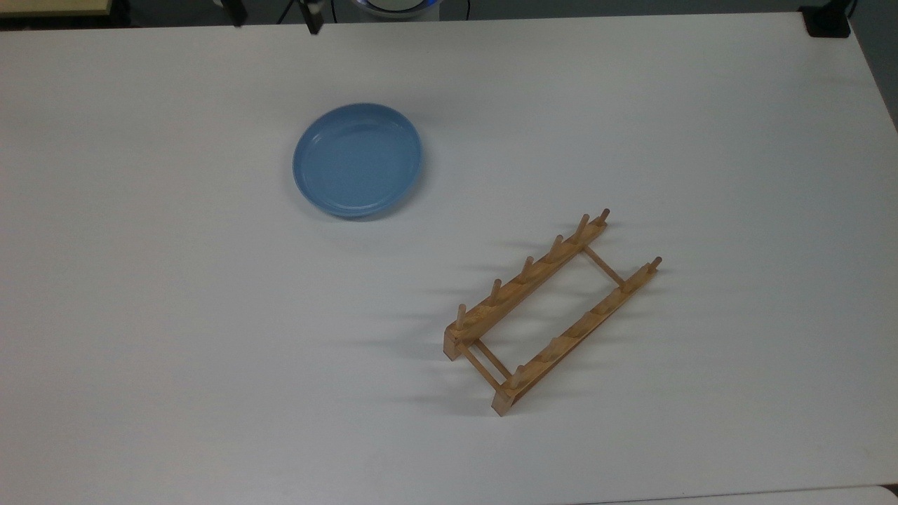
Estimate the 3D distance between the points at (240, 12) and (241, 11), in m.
0.002
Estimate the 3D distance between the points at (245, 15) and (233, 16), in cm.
2.2
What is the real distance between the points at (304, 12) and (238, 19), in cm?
9.3
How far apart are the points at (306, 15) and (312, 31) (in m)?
0.02
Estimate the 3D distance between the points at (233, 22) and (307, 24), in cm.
9.2
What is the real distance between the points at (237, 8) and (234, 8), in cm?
0.5
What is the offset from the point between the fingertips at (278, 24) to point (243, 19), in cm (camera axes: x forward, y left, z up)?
1.0, 4.1, 0.9
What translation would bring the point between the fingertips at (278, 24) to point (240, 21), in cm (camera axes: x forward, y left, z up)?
0.7, 4.2, 0.6
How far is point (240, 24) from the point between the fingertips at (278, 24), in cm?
4.3
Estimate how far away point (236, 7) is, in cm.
66.3
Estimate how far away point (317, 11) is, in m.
0.63
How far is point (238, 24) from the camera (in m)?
0.67
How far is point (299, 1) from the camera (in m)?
0.61
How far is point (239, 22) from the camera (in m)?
0.67
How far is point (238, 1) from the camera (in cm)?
66.4
